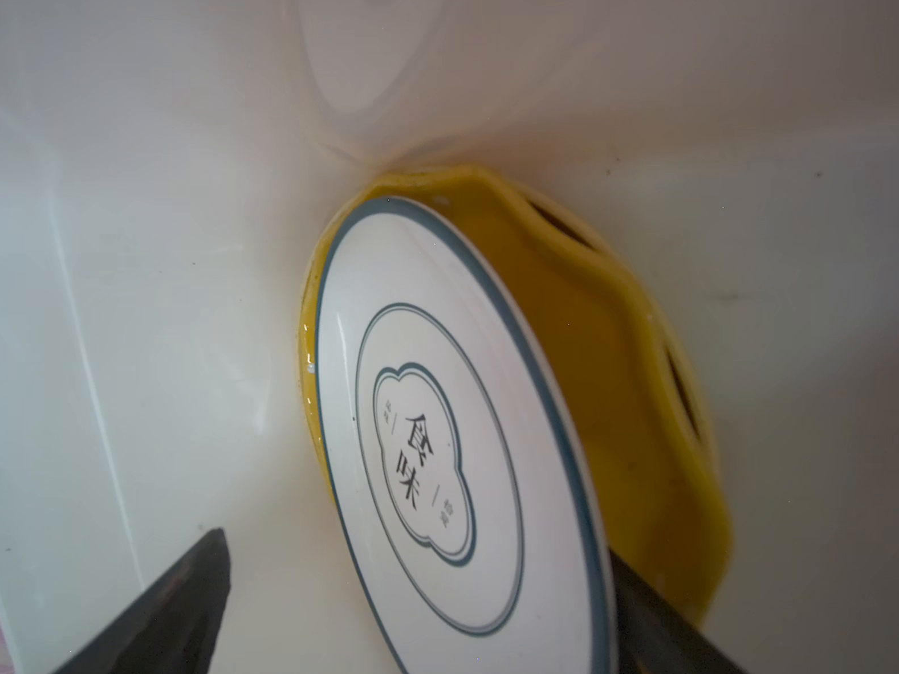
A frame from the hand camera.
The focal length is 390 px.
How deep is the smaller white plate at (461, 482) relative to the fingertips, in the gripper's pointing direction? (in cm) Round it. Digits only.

2

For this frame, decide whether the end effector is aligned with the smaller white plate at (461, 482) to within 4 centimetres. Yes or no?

Yes

